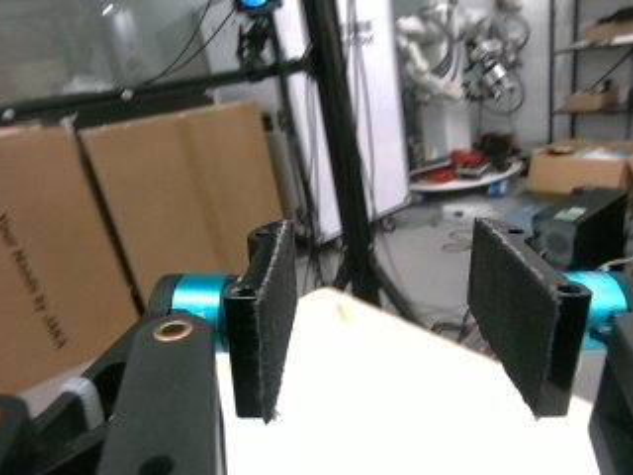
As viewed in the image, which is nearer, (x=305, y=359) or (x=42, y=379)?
(x=305, y=359)

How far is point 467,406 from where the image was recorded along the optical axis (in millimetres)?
428

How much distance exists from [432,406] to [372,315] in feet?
0.641

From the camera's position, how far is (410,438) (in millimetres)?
409

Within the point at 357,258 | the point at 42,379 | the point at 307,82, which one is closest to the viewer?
the point at 307,82

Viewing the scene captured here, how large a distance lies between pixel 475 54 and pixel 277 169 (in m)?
1.588

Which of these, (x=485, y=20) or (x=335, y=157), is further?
(x=485, y=20)

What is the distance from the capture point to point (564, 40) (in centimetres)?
265.6

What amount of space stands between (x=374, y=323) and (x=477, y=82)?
2.590m

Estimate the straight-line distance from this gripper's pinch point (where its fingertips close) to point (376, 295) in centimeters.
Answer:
150.4

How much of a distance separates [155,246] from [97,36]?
4.042 ft

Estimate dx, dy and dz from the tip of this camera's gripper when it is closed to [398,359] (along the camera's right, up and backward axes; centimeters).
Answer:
(8.5, -14.2, -40.7)

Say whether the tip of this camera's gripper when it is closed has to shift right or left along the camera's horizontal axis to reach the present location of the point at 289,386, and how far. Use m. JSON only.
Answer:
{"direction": "left", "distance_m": 0.046}

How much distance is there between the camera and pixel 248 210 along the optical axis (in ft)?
6.699

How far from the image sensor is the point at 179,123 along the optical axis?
181.9 cm

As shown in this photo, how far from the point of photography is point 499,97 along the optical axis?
2826 millimetres

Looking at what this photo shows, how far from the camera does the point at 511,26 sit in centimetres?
285.7

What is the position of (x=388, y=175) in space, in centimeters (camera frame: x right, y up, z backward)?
(42.6, 36.5, -250.2)

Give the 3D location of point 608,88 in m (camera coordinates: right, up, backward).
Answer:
(1.772, 0.908, -2.494)

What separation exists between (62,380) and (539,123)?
3152 millimetres

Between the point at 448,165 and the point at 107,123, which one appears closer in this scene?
the point at 107,123

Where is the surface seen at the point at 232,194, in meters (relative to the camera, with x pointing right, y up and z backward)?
(-0.379, 0.194, -1.984)

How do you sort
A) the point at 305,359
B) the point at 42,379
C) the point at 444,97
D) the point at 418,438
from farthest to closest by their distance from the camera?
the point at 444,97 > the point at 42,379 > the point at 305,359 > the point at 418,438

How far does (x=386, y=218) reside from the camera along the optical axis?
2585 mm

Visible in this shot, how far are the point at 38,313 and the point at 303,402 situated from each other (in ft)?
5.273

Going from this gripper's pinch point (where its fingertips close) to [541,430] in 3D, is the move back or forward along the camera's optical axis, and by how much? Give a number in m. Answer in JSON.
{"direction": "forward", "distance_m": 0.273}

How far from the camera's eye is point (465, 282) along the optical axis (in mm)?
1858
